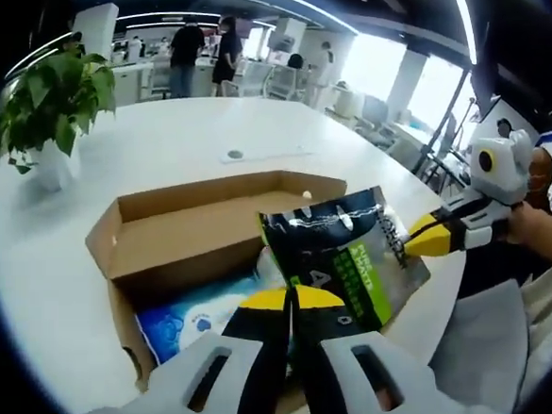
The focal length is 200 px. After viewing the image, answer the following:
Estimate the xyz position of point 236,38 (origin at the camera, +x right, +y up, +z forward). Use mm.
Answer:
(-569, 2143, 1840)

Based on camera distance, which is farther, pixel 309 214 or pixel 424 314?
pixel 424 314

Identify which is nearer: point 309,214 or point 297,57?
point 309,214

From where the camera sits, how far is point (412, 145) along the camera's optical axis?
1842mm

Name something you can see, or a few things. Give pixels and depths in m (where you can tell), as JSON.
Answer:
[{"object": "small round disc", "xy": [234, 153], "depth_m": 0.487}, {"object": "wide white table", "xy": [153, 144], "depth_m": 0.442}, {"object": "open cardboard shoe box", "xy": [172, 229], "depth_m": 0.226}, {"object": "potted plant", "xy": [50, 96]}, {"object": "dark soft pouch", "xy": [336, 247], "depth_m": 0.148}]

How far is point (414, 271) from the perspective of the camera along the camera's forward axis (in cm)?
15.9

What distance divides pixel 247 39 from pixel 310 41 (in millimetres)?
3603

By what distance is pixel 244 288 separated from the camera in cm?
21.4

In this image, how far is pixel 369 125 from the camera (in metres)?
2.35

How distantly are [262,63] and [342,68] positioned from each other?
3645 millimetres

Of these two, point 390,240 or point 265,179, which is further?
point 265,179

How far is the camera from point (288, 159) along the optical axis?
525mm

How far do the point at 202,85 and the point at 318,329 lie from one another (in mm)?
3101

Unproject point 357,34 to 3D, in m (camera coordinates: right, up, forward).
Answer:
(2.157, 4.834, 3.649)

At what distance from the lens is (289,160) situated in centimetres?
51.9

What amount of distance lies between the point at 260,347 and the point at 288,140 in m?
0.62

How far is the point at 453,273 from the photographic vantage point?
0.33m

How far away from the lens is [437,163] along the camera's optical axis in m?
0.72
